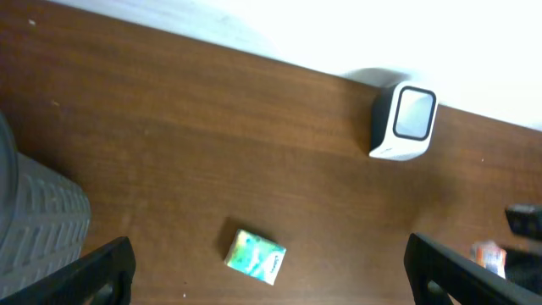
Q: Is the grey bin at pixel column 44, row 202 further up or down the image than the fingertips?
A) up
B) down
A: A) up
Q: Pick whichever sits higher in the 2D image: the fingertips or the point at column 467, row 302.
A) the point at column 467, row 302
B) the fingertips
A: B) the fingertips
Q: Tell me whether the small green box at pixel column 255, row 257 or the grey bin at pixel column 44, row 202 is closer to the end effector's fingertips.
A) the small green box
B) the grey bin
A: B) the grey bin
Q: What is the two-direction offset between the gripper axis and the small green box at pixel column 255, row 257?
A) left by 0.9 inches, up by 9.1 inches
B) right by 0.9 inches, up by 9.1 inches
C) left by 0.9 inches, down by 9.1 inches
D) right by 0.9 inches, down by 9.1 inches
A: C) left by 0.9 inches, down by 9.1 inches
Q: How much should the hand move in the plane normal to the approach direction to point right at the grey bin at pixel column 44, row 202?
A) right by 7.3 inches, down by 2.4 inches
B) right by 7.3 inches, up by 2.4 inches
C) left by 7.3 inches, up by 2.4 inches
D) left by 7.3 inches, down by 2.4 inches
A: D) left by 7.3 inches, down by 2.4 inches
